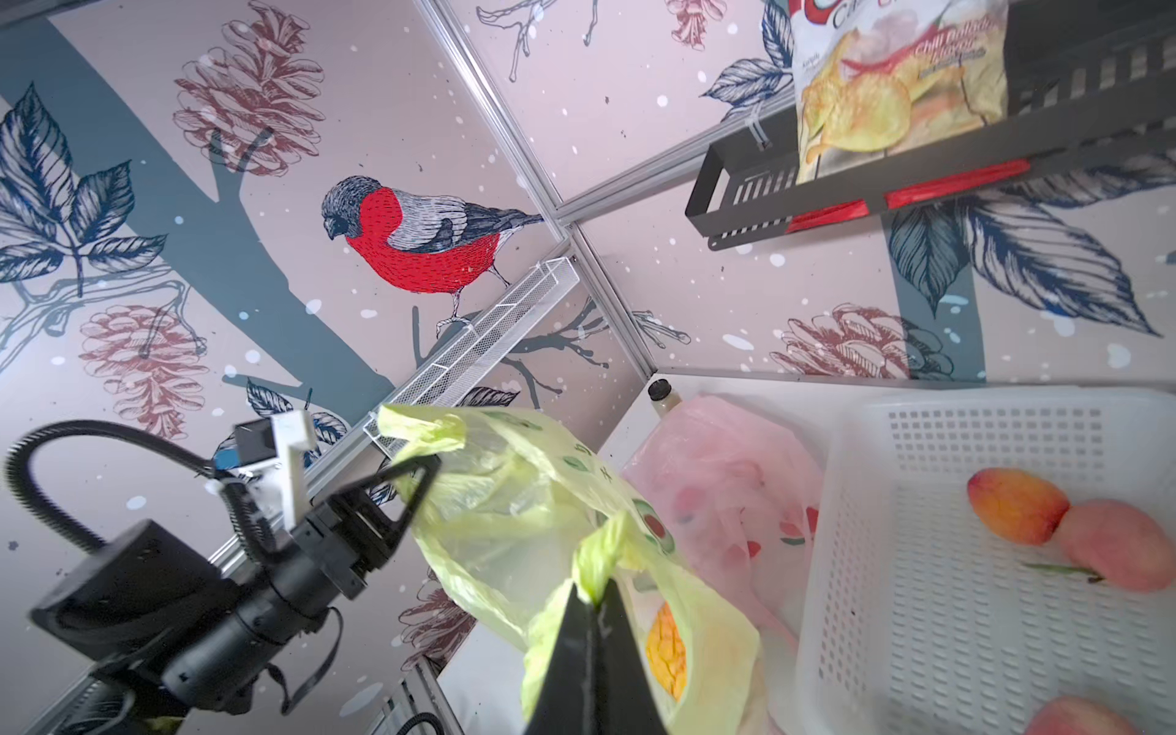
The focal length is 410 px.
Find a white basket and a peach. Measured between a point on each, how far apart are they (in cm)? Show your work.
White basket: pixel (945, 639), depth ≈ 39.1 cm
Peach: pixel (1018, 503), depth ≈ 38.6 cm
Gap in the image plane ≈ 13.8 cm
Depth gap = 39.1 - 38.6 = 0.5 cm
Total distance = √(gap in the image plane² + depth gap²) = √(13.8² + 0.5²) = 13.8 cm
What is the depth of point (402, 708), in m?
0.687
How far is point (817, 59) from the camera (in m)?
0.408
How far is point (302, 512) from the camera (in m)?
0.314
